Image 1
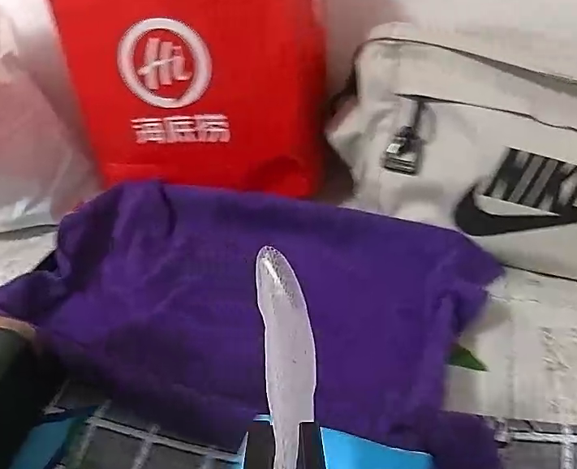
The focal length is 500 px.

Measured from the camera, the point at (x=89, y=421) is 300mm away.
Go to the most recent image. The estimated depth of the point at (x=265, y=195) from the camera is 440mm.
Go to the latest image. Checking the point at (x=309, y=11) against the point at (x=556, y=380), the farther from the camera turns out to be the point at (x=309, y=11).
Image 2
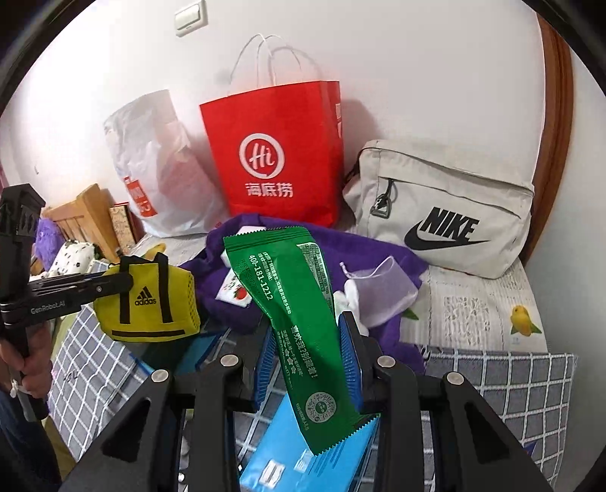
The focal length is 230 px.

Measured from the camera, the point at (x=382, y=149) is 330mm away.
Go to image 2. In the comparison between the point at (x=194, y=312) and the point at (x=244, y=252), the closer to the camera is the point at (x=244, y=252).
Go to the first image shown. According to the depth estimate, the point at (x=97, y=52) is 416mm from the camera.
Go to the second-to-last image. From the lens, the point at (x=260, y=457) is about 96mm away.
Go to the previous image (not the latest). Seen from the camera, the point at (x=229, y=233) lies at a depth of 447mm.
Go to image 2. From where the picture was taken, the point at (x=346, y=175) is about 442mm away.
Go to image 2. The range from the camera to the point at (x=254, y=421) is 208mm.
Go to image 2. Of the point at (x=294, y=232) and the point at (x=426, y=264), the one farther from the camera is the point at (x=426, y=264).
